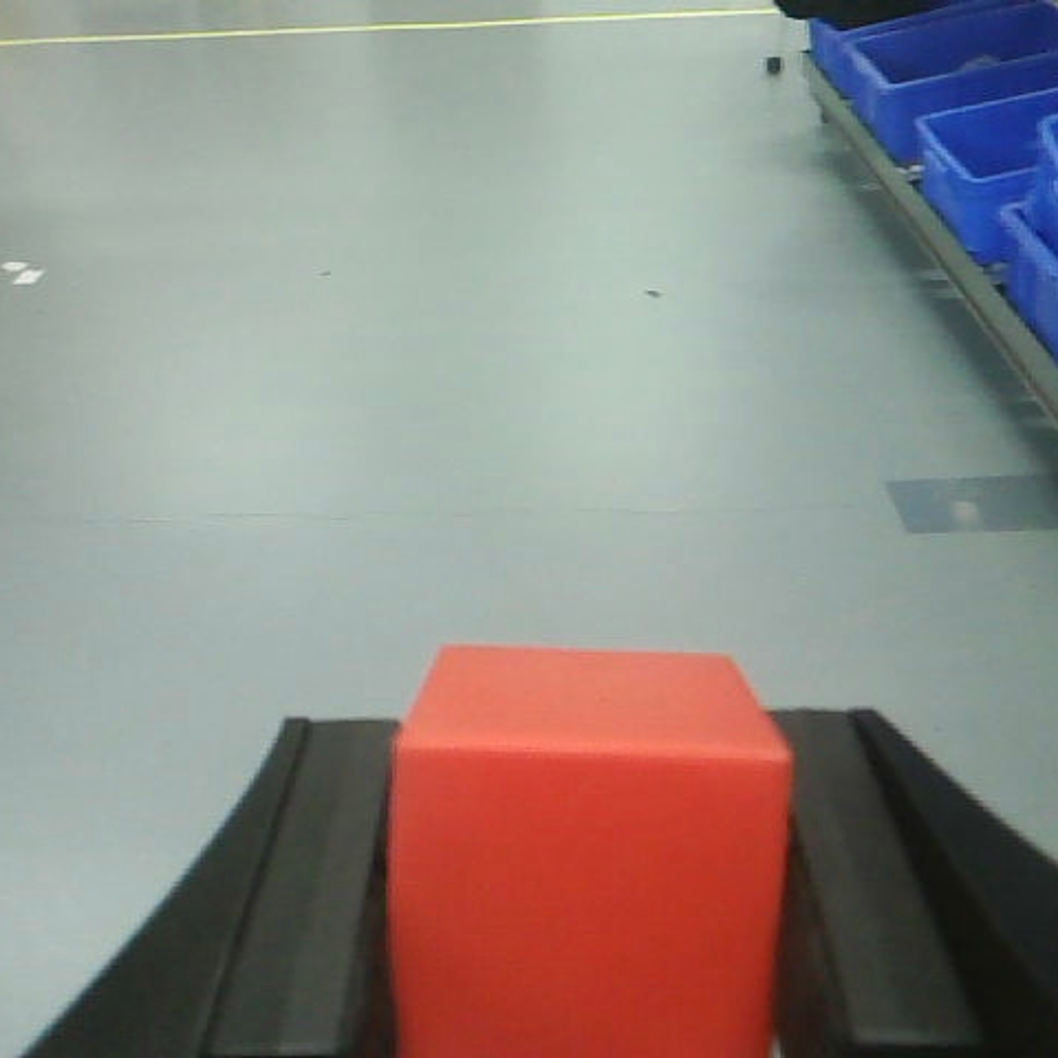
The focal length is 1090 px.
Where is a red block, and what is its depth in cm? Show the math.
Position in the image: (589, 803)
Endpoints: (390, 851), (782, 861)
Size in the image = √((782 − 390)² + (861 − 851)²) = 392 px
Physical size ≈ 3.0 cm
Depth = focal length × physical size / size in the image = 1090 × 3.0 / 392 = 8.3 cm
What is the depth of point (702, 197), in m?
2.783
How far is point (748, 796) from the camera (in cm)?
8.3
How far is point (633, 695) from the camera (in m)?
0.094
